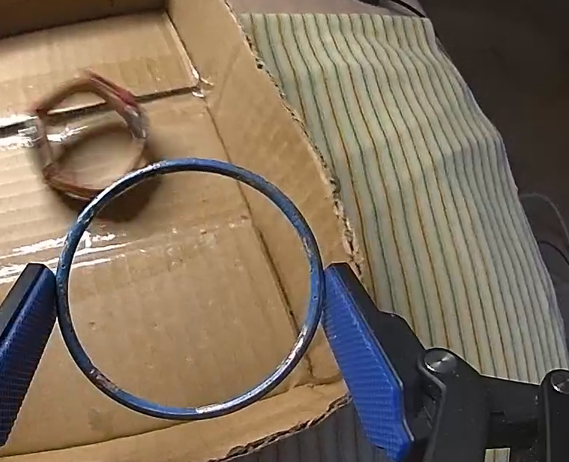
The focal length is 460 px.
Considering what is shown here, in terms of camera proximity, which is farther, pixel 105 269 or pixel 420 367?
pixel 105 269

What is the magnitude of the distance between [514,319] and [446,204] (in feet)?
0.261

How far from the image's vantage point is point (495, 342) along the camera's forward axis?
0.231m

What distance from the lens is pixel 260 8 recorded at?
296 millimetres

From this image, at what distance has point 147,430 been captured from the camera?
167mm

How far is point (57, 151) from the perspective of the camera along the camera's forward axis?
20.7 centimetres

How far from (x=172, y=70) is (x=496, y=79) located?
852 millimetres

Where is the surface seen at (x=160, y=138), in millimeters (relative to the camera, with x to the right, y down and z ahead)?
(-63, -47, 226)

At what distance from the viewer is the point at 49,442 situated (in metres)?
0.155

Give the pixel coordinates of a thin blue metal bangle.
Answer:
(190, 289)

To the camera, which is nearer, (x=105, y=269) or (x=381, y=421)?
(x=381, y=421)

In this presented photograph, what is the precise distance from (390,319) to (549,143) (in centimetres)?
92.2

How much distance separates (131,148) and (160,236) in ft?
0.165

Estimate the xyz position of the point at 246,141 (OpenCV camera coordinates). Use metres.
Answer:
(-0.017, -0.041, 0.210)

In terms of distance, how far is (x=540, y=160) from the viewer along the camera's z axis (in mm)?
799

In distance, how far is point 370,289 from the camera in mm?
222

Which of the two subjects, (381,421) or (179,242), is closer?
(381,421)

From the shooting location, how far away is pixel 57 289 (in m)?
0.104
